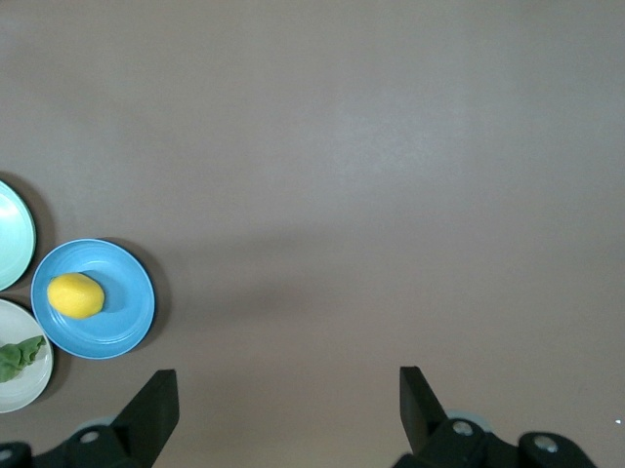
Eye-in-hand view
The actual distance between the spot at (318,137) and the spot at (365,197) is close to 0.12 meters.
The actual distance between the spot at (369,303) and the spot at (548,324) is close to 0.29 meters.
In this image, the depth of the spot at (548,324) is roughly 0.61 meters.
The photo places the spot at (289,140) at a depth of 0.58 meters.
The camera's distance to the spot at (369,303) comes out to 0.61 meters.
The camera's distance to the spot at (276,301) comes out to 0.61 meters.
The camera depth at the spot at (318,137) is 0.58 meters.
